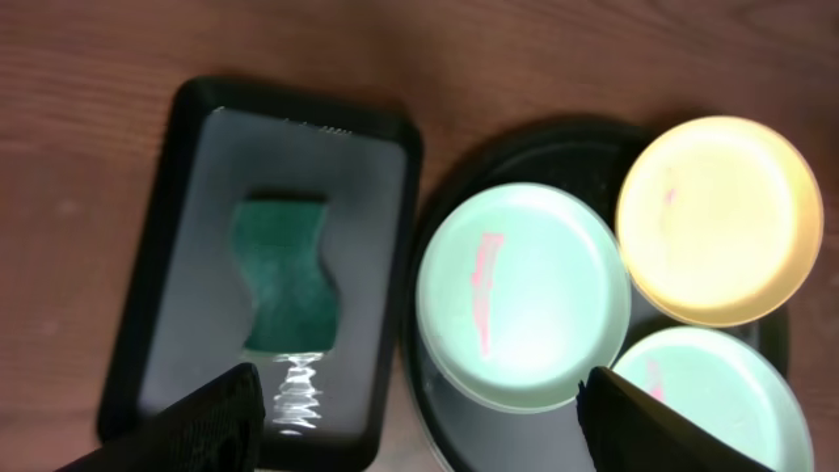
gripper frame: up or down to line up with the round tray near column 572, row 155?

down

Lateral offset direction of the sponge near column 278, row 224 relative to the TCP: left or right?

left

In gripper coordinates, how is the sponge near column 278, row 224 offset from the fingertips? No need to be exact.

left: 11 cm, down: 6 cm and forward: 22 cm

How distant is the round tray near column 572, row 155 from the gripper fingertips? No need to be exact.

about 35 cm

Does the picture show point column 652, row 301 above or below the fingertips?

above

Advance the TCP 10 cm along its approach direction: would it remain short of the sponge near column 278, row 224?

yes

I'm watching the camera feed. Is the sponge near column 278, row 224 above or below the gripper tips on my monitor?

above

